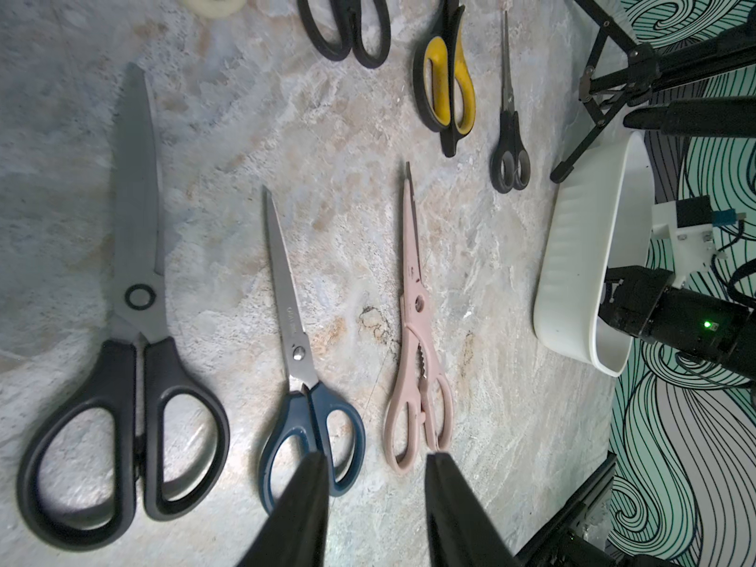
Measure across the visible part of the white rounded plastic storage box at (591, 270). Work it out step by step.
True size ~ 21.4 cm
Opposite edges: (576, 359), (614, 143)
Size in pixels = sqrt((614 - 576)**2 + (359 - 143)**2) = 219 px
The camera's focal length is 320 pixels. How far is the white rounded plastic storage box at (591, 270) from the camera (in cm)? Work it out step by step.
Distance = focal length * true size / size in pixels = 320 * 21.4 / 219 = 31.3 cm
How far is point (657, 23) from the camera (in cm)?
52.9
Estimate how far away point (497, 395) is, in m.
0.328
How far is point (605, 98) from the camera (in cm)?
36.8
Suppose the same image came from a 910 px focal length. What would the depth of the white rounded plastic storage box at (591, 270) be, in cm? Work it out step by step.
Distance = focal length * true size / size in pixels = 910 * 21.4 / 219 = 88.9 cm
